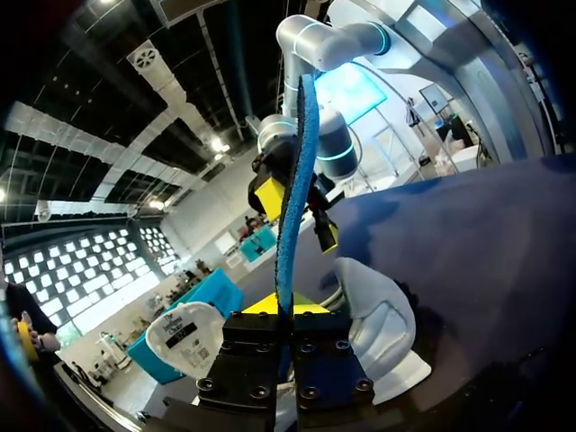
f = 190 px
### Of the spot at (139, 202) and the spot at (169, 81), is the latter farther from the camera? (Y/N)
N

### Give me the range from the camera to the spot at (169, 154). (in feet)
19.1ft

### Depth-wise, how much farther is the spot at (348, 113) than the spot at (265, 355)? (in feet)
5.5ft

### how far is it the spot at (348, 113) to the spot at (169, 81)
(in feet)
15.5ft

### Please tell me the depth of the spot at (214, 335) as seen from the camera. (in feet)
0.5ft

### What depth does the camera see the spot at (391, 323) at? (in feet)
0.3ft

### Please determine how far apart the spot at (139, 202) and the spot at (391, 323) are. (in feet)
29.4ft

